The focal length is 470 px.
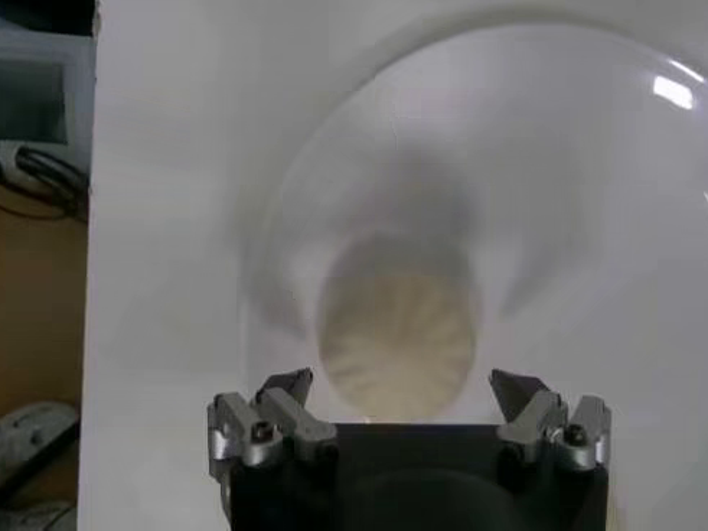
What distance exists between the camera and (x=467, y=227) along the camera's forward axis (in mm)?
264

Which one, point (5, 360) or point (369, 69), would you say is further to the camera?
point (5, 360)

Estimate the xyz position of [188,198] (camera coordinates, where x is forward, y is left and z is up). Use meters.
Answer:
(0.265, 0.091, 0.037)

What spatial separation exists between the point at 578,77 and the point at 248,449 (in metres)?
0.246

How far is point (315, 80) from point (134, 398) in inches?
7.99

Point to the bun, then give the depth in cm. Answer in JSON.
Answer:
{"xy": [394, 328], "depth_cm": 26.4}

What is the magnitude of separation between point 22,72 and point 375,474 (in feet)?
2.807

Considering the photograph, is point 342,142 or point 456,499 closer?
point 456,499

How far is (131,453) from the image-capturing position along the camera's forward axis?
0.269 meters

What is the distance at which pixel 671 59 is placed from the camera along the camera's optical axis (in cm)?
24.8

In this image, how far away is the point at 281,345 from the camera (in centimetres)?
26.0

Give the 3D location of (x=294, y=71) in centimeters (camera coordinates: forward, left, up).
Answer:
(26.3, 3.2, 10.7)

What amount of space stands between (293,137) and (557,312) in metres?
0.180

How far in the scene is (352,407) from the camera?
270 millimetres

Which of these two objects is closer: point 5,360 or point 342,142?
point 342,142

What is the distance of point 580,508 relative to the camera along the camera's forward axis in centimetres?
12.7

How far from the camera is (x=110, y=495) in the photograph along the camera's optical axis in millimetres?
270

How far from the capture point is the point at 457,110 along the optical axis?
25.1 centimetres
